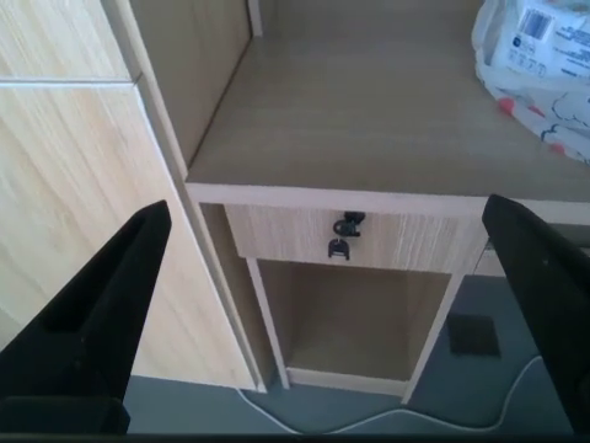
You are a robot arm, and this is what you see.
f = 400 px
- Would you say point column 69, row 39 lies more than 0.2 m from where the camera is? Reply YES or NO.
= YES
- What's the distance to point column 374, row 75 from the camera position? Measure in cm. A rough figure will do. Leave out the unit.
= 49
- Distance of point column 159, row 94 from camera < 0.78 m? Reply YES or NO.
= YES
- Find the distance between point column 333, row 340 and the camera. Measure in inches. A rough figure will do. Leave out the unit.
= 34
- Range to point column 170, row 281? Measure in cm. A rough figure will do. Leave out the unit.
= 53
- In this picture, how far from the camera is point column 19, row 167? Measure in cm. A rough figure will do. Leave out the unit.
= 40
